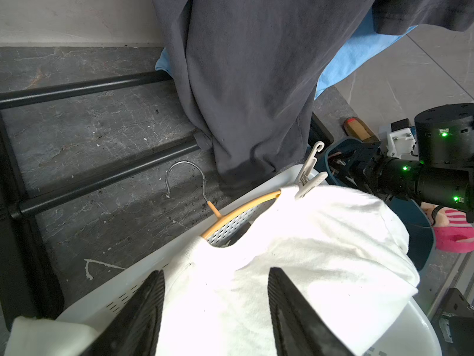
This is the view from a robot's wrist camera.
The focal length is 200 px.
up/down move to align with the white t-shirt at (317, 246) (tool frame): down by 9.8 cm
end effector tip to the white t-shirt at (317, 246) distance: 19.4 cm
